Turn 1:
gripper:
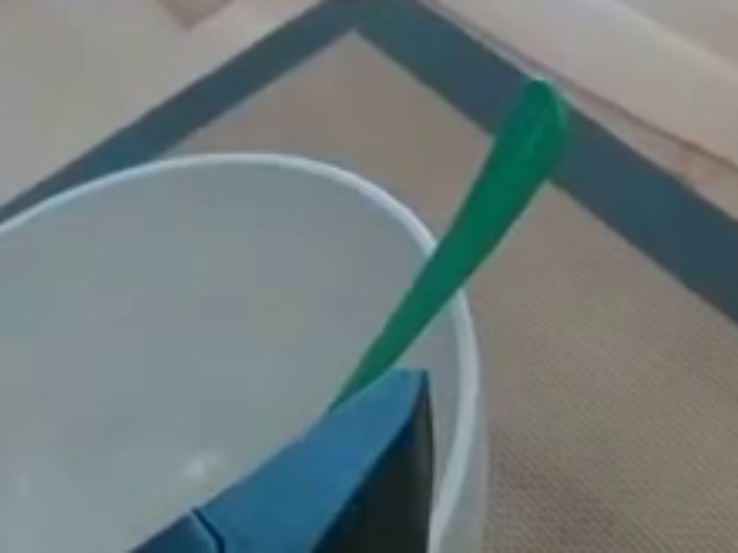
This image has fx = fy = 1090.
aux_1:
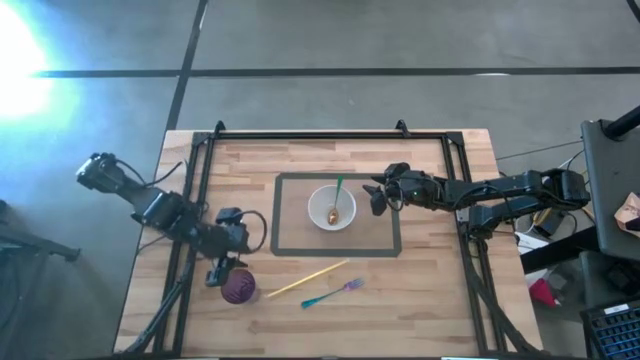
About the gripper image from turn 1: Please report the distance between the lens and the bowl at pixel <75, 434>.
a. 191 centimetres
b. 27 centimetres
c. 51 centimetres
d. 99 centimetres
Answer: b
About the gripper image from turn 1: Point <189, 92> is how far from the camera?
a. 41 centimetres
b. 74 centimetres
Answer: a
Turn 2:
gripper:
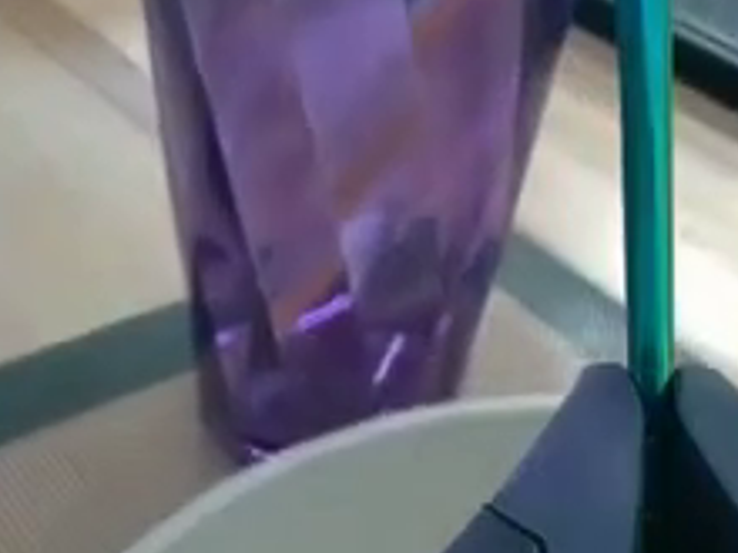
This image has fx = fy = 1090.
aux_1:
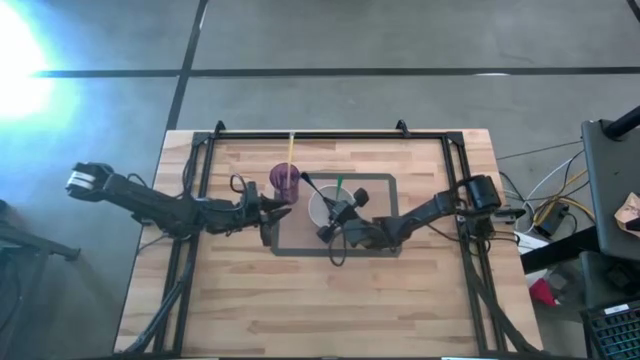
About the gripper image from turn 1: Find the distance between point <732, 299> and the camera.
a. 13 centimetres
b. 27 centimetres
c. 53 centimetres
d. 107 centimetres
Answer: b
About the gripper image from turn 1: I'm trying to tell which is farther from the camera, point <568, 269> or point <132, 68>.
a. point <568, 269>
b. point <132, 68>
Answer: b
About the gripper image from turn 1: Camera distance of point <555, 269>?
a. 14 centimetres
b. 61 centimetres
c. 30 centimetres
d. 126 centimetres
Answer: c
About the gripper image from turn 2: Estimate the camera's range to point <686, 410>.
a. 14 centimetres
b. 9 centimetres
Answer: b
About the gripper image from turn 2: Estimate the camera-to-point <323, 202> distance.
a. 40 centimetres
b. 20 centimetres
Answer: b
